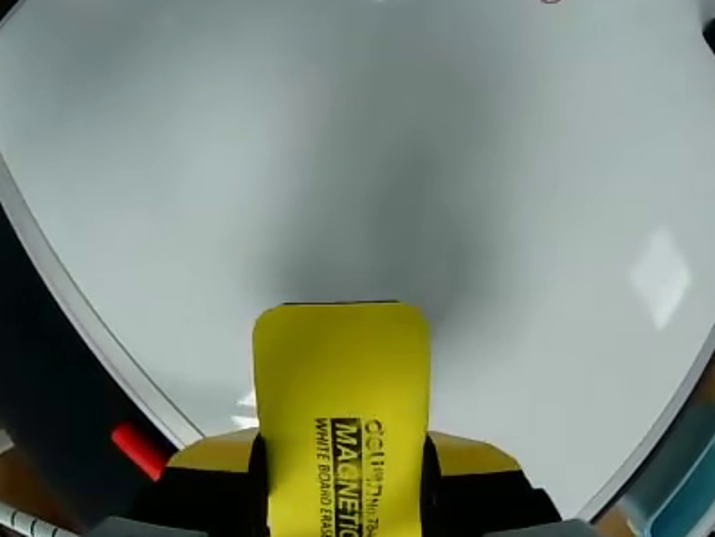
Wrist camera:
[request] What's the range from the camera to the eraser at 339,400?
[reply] The range from the camera to the eraser at 339,400 is 9.2 centimetres.
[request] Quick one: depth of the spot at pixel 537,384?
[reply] In this image, the depth of the spot at pixel 537,384 is roughly 17.6 centimetres.
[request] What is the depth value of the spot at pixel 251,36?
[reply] Measured from the camera, the spot at pixel 251,36 is 17.0 centimetres away.
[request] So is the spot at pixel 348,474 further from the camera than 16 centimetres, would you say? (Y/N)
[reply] N
